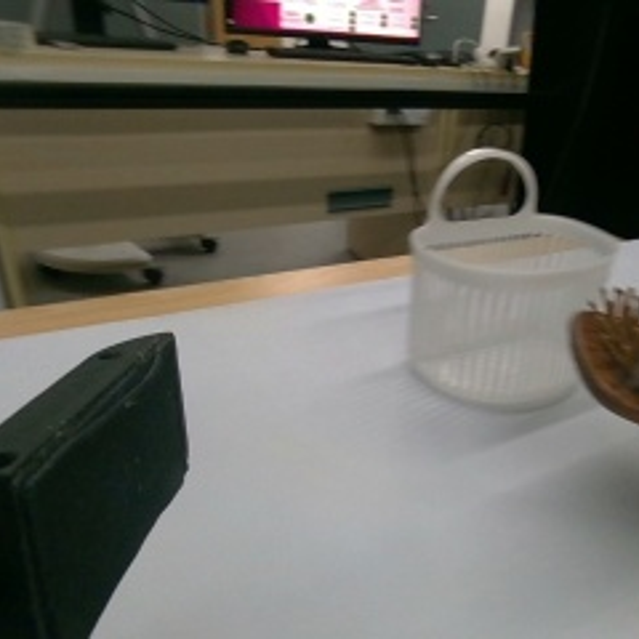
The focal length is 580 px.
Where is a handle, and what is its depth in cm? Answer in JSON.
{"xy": [477, 155], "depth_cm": 37.0}
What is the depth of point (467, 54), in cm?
185.9
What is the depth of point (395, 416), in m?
0.347
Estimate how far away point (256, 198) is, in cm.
151.9
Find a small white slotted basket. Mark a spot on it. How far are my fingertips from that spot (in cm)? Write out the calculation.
Where the fingertips would meet: at (438, 358), depth ≈ 11.4 cm
Small white slotted basket: at (512, 272), depth ≈ 31.2 cm
Ahead = object depth - fingertip depth = 31.2 - 11.4 = 19.8 cm
Right of the fingertips ≈ 5.7 cm
Down from the fingertips ≈ -3.3 cm
Distance = sqrt(ahead^2 + right^2 + down^2) = sqrt(19.8^2 + 5.7^2 + (-3.3)^2) = 20.9 cm
